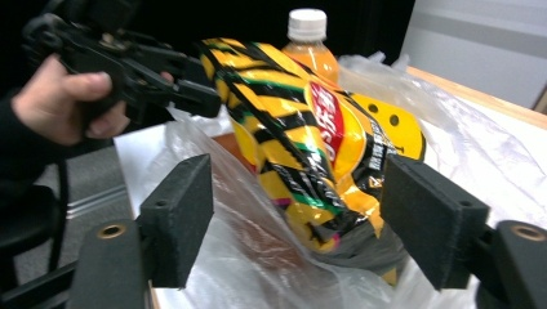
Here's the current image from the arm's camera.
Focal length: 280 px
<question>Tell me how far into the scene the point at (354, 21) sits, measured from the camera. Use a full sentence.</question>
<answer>The point at (354, 21) has a depth from the camera of 1415 mm.</answer>
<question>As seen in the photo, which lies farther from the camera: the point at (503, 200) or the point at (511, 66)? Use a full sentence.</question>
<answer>Of the point at (503, 200) and the point at (511, 66), the one farther from the camera is the point at (511, 66).</answer>
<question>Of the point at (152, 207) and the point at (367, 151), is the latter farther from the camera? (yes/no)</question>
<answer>Yes</answer>
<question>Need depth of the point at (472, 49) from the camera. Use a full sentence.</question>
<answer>Along the camera's viewing axis, the point at (472, 49) is 1259 mm out.</answer>
